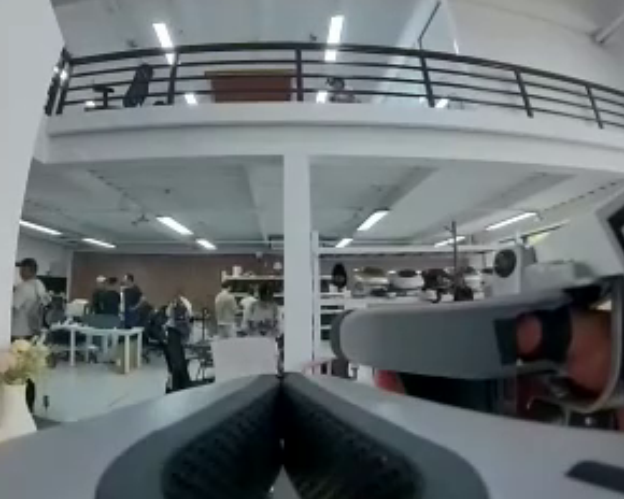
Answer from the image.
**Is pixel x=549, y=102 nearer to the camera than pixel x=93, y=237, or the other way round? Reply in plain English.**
Between pixel x=93, y=237 and pixel x=549, y=102, the one more in the foreground is pixel x=549, y=102.

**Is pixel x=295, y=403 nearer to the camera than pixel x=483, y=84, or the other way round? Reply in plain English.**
Between pixel x=483, y=84 and pixel x=295, y=403, the one more in the foreground is pixel x=295, y=403.

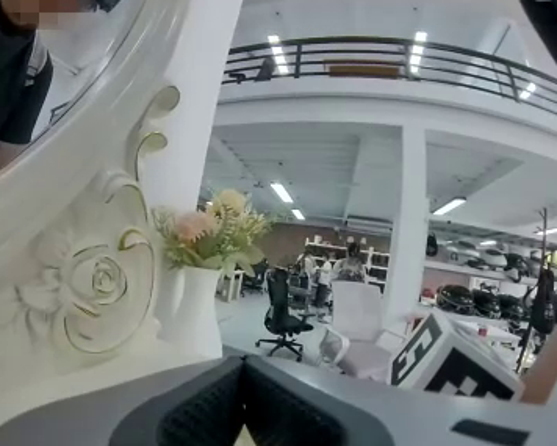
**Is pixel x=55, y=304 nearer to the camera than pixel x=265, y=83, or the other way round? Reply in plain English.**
Between pixel x=265, y=83 and pixel x=55, y=304, the one more in the foreground is pixel x=55, y=304.

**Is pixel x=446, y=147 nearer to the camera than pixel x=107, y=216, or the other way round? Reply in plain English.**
Between pixel x=107, y=216 and pixel x=446, y=147, the one more in the foreground is pixel x=107, y=216.

